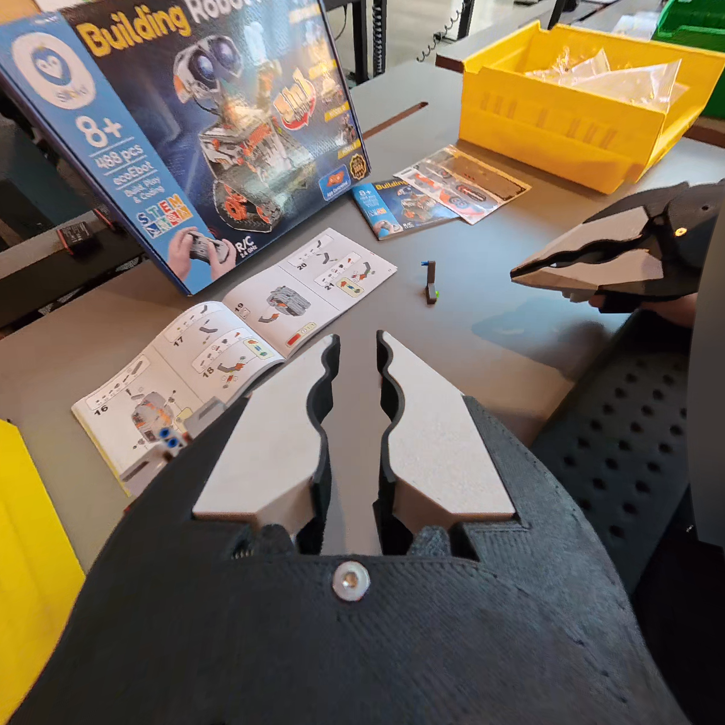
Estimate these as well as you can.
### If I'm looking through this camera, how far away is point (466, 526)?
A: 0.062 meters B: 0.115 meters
A

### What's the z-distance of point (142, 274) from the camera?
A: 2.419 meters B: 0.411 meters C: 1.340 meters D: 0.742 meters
B

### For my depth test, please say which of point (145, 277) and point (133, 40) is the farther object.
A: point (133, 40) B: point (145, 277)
B

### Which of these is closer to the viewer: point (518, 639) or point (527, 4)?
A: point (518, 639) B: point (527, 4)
A

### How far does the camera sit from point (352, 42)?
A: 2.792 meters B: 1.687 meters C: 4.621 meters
A

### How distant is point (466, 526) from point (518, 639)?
0.019 meters

